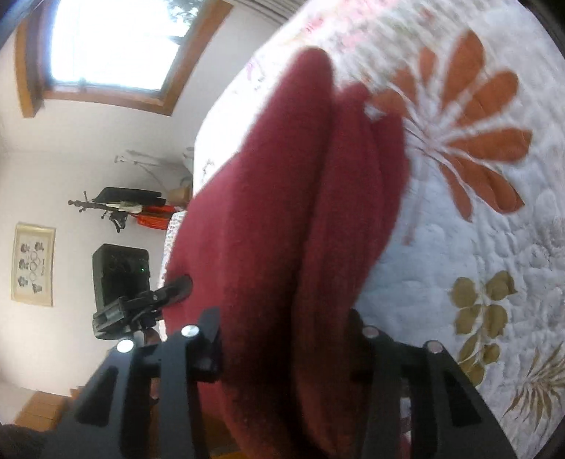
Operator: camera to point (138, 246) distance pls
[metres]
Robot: 2.22 metres
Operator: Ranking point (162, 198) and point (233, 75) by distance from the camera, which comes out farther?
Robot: Point (162, 198)
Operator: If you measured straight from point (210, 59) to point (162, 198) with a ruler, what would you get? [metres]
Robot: 1.51 metres
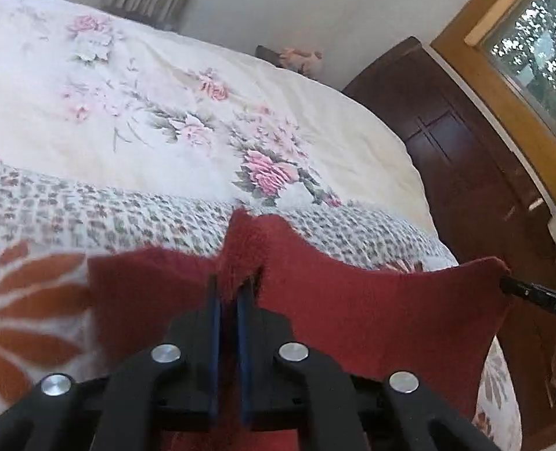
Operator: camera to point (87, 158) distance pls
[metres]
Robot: 0.58 metres
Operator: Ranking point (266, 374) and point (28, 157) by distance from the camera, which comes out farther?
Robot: Point (28, 157)
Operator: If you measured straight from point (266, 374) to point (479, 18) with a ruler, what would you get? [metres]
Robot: 1.79 metres
